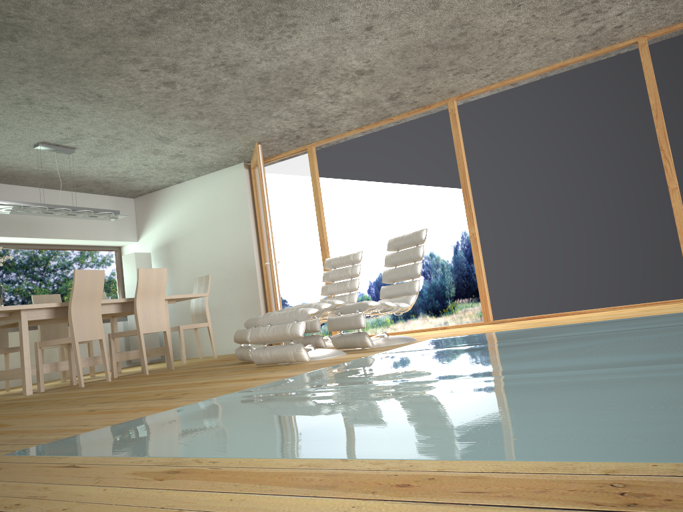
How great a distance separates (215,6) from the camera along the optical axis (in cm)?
395

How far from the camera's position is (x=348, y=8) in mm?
4215

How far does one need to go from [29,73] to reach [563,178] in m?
4.77

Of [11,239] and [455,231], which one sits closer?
[455,231]

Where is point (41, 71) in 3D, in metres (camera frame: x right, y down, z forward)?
(-2.30, -1.27, 4.52)

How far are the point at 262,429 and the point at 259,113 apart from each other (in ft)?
15.4

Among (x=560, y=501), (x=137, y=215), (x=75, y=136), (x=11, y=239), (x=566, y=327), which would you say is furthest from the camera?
(x=137, y=215)

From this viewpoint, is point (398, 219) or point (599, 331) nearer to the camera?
point (599, 331)

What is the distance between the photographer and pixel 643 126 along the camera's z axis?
17.8 feet

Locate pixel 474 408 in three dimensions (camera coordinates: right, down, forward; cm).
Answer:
(37, 47, 165)

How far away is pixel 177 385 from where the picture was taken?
3.91 metres

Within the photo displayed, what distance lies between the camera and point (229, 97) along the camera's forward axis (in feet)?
18.1

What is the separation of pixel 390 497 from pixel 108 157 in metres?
6.58

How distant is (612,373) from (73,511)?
1.60 m

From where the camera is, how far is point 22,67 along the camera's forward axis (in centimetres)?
441

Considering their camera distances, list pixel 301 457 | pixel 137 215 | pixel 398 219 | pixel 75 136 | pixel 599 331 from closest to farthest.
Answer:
pixel 301 457, pixel 599 331, pixel 75 136, pixel 398 219, pixel 137 215

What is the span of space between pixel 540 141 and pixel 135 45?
152 inches

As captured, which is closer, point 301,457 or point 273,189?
point 301,457

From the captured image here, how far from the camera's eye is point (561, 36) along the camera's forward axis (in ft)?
17.1

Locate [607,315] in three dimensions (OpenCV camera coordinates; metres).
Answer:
(2.20, 0.64, 4.90)

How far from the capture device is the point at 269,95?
221 inches

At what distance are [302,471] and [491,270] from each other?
16.9 feet

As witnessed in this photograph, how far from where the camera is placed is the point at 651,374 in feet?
5.89
